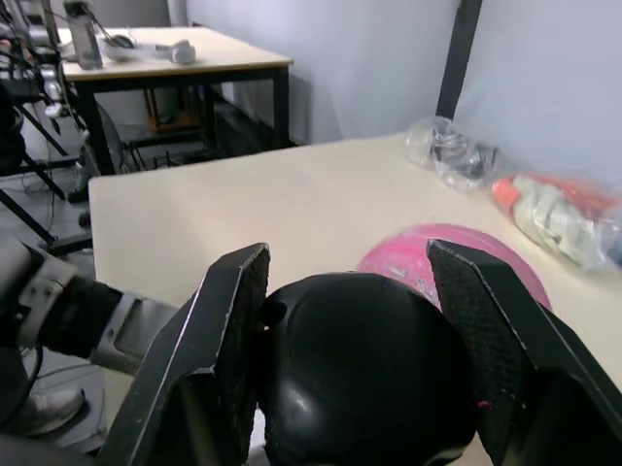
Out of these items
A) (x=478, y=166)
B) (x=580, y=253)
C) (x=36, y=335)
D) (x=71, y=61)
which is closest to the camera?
(x=36, y=335)

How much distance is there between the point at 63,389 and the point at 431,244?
1.331m

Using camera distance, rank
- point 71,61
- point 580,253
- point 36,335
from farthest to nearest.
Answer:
point 71,61
point 580,253
point 36,335

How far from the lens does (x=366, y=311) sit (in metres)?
0.076

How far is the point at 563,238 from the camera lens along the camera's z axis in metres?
0.523

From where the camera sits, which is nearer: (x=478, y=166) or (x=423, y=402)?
(x=423, y=402)

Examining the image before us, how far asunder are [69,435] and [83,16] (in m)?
1.257

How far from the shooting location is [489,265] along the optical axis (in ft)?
0.241

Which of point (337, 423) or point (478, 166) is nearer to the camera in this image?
point (337, 423)

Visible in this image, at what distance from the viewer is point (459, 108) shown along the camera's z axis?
98.2 cm

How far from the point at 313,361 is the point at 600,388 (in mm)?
44

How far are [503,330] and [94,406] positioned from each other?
4.179ft

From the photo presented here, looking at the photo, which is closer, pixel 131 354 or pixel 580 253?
pixel 131 354

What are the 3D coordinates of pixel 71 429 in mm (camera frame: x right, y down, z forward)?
(-641, 529, 991)

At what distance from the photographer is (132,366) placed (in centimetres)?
30.9

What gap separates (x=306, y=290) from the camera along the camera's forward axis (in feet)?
0.264

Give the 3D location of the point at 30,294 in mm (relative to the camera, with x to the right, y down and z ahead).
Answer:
(-215, 49, 284)

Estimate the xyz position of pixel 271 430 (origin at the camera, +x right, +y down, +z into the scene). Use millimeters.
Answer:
(-7, 35, 66)

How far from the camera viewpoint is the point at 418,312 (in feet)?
0.260

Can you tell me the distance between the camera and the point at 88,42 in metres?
1.243

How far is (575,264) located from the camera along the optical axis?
514 mm

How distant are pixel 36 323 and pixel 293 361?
301mm

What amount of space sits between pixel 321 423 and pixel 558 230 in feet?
1.915
